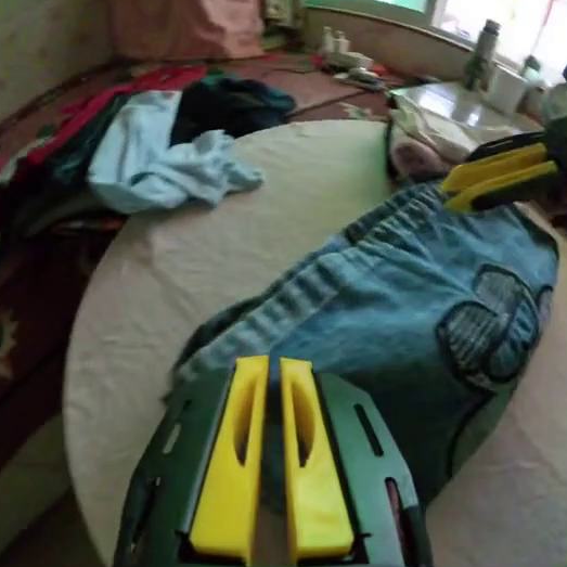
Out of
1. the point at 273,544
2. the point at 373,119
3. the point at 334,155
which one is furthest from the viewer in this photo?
the point at 373,119

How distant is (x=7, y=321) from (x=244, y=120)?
668mm

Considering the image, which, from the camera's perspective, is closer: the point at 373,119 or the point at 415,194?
the point at 415,194

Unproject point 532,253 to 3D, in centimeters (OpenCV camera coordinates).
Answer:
(38.4, -7.2, 39.0)

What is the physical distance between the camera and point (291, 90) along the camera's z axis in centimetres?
96.3

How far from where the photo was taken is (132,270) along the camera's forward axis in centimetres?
40.3

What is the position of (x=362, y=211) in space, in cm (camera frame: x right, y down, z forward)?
(12.3, -11.6, 47.6)

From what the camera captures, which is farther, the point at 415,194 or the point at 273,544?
the point at 415,194

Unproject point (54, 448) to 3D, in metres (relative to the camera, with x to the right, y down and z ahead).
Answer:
(-0.536, 0.345, 0.504)

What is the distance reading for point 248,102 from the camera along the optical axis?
2.273ft

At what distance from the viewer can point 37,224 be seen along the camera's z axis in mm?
459

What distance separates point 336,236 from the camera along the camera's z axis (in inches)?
14.71

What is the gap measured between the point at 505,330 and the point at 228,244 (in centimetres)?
35.8

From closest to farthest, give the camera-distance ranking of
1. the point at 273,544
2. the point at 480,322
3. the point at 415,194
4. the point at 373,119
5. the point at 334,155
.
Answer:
the point at 273,544 → the point at 480,322 → the point at 415,194 → the point at 334,155 → the point at 373,119

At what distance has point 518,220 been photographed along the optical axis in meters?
0.431

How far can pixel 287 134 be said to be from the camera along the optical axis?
62.2 centimetres

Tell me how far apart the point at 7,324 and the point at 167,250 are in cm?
35.2

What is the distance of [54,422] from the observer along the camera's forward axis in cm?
46.3

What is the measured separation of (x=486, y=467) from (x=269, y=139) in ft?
2.163

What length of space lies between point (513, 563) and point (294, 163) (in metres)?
0.682

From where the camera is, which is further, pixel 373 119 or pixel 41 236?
pixel 373 119

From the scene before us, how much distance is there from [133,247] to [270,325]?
0.915 feet

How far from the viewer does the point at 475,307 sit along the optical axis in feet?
0.905
